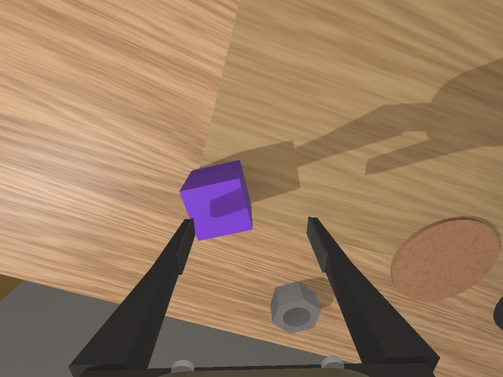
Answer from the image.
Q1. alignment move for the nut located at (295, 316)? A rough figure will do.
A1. The end effector points straight at the nut located at (295, 316) after shifting 4 cm right and 13 cm down.

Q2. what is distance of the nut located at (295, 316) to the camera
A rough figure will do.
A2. The nut located at (295, 316) sits 22 cm from the camera.

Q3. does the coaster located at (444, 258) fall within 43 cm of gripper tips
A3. Yes.

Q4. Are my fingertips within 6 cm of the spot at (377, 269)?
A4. No.

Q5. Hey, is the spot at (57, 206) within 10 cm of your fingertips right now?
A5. No.

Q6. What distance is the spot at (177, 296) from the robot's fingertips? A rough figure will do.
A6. The spot at (177, 296) sits 14 cm from the gripper's fingertips.

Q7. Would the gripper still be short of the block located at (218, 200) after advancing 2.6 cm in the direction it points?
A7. No.

